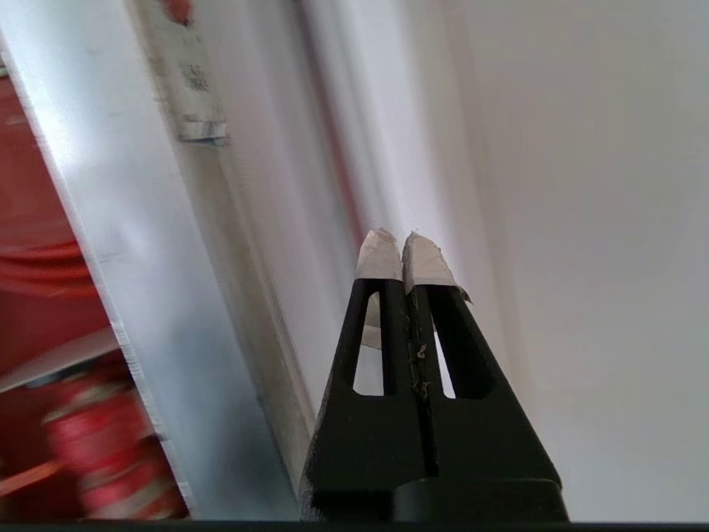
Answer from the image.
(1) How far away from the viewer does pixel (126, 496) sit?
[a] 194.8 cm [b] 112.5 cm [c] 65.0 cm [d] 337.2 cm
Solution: c
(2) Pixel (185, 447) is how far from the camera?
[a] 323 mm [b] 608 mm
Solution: a
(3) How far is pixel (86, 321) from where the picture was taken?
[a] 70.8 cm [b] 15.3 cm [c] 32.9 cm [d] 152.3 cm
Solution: a
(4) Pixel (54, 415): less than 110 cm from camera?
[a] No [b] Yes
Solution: b
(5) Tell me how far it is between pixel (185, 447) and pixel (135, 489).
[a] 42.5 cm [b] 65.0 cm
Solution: a
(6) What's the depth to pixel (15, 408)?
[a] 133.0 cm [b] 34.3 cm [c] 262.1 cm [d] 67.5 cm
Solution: d
